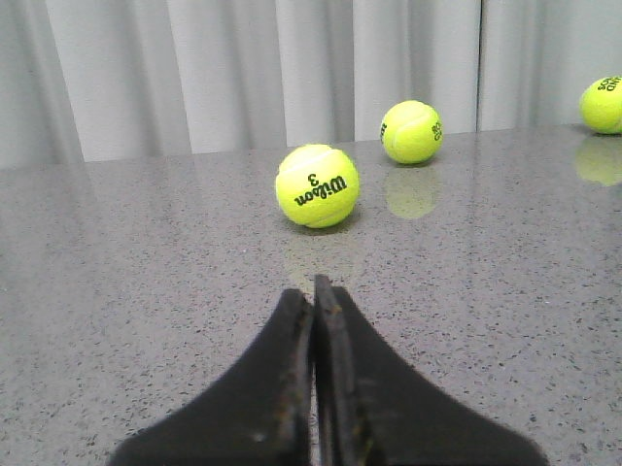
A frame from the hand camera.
What distance is the spot at pixel column 107, row 139 from the camera at? Reply in plain English.

Roughly 68.8 cm.

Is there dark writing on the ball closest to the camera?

Yes, the closest ball has dark lettering printed on it.

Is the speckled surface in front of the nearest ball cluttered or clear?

It is clear, apart from the dark gripper at the bottom edge of the photo.

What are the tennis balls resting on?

A speckled grey surface

